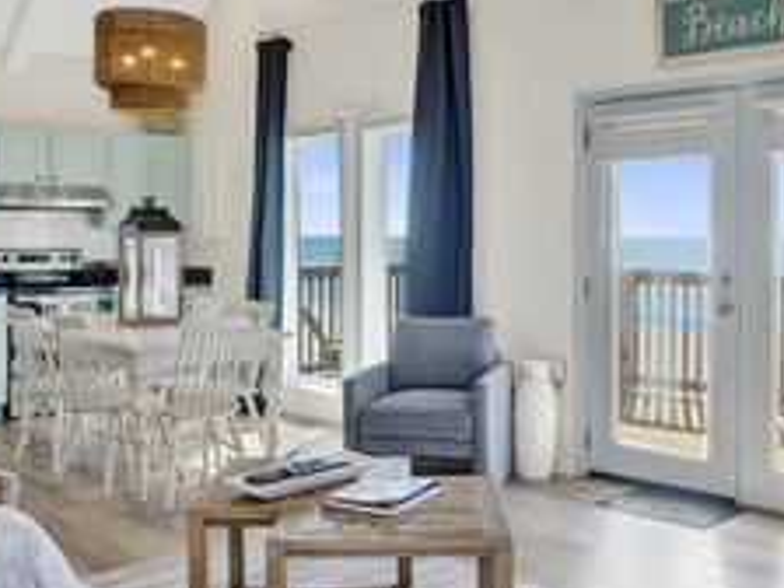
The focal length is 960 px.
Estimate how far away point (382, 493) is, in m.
2.850
